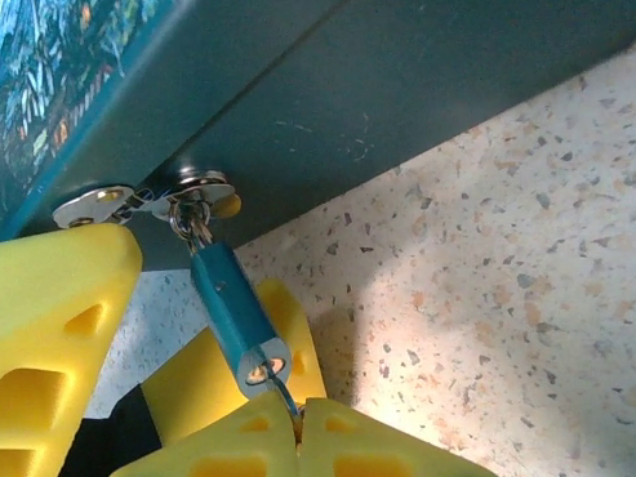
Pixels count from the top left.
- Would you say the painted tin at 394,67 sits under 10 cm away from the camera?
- yes
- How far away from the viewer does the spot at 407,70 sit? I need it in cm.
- 8.0 cm
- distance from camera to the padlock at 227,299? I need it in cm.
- 9.2 cm
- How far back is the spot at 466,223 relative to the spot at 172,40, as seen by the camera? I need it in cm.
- 4.8 cm
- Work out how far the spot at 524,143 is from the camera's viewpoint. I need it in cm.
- 10.0 cm
